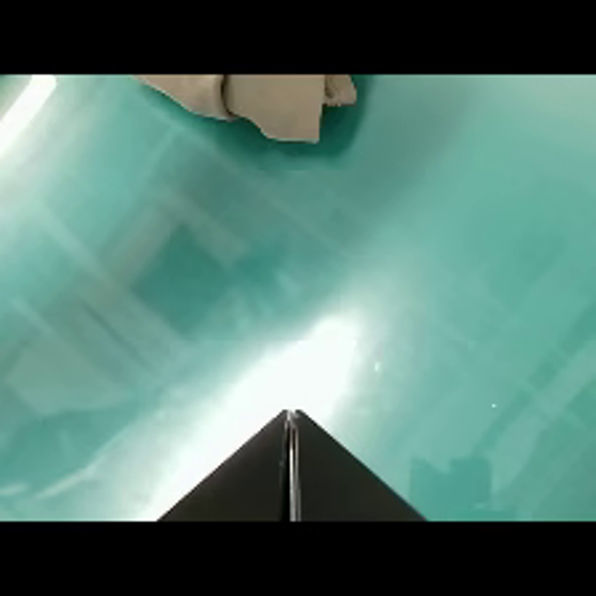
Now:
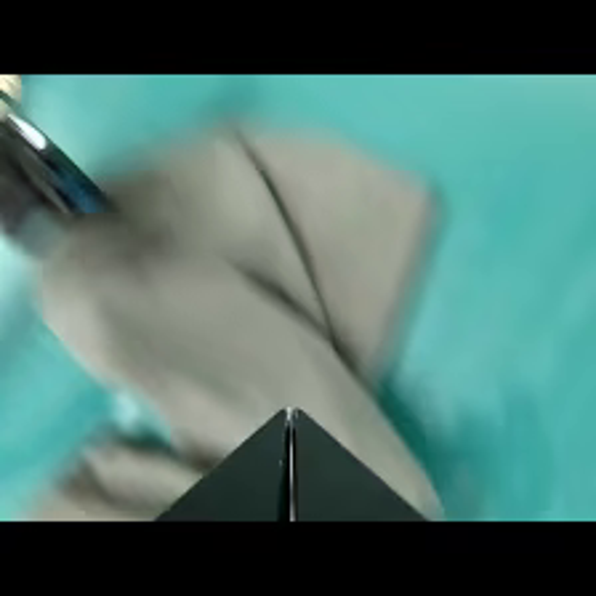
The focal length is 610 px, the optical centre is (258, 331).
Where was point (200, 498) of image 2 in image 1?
on the gripper
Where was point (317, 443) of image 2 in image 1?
on the gripper
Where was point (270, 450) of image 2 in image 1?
on the gripper
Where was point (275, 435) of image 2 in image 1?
on the gripper
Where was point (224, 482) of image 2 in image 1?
on the gripper
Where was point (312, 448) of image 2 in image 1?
on the gripper
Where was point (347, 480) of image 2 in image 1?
on the gripper
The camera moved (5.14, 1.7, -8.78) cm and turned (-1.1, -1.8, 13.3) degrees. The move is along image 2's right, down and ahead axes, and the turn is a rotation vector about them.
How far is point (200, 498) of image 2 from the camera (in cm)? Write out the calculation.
Same point in image 1: it moves with the camera, so can't triangulate
Depth by eye ≈ 11.4 cm
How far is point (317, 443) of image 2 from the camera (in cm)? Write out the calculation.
Same point in image 1: it moves with the camera, so can't triangulate
Depth by eye ≈ 14.2 cm
